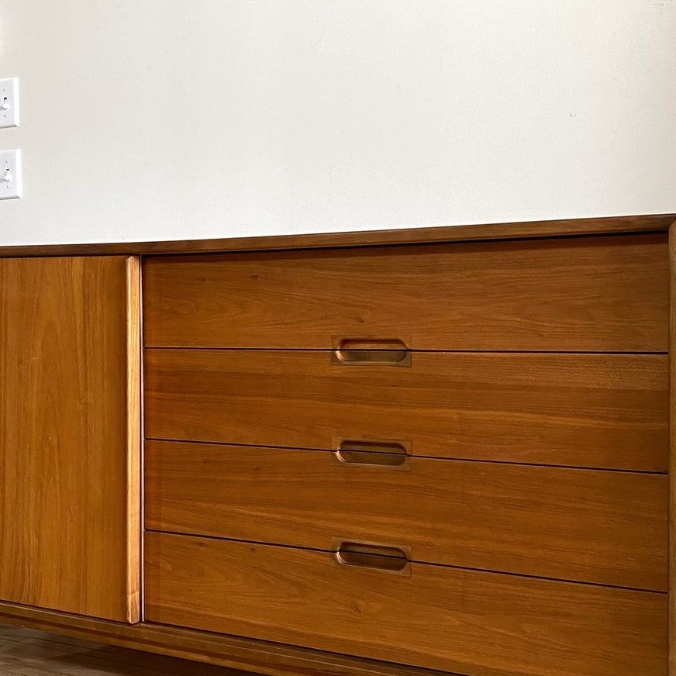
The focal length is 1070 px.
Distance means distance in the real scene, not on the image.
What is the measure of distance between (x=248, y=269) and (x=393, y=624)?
552mm

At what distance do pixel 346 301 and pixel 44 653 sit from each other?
3.69ft

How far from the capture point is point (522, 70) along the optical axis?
186 centimetres

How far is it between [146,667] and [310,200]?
0.96 m

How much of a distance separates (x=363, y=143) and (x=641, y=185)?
51cm

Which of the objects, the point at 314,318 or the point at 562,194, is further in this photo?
the point at 562,194

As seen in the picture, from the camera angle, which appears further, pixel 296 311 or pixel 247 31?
pixel 247 31

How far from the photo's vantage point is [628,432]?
1.34 metres

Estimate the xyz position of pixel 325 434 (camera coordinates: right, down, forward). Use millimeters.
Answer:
(-18, 139, 1532)

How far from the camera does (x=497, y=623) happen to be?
4.65 feet

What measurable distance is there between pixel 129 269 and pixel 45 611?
1.98 feet

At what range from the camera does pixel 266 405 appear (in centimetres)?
158

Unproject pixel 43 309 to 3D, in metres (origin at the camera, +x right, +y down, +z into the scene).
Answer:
(-0.49, -0.05, 1.76)

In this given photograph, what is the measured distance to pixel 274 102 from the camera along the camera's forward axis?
82.4 inches

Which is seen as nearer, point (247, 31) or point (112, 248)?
point (112, 248)

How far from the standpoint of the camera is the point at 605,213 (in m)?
1.80

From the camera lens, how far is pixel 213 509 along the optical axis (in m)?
1.63

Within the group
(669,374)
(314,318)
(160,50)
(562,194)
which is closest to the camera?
(669,374)

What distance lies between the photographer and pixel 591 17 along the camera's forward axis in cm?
180

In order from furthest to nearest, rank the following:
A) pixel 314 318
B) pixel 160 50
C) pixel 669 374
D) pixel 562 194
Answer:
pixel 160 50
pixel 562 194
pixel 314 318
pixel 669 374

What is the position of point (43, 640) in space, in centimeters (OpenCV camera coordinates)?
(-63, 65, 223)

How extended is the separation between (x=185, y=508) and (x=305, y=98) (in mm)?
848

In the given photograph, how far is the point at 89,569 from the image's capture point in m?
1.72
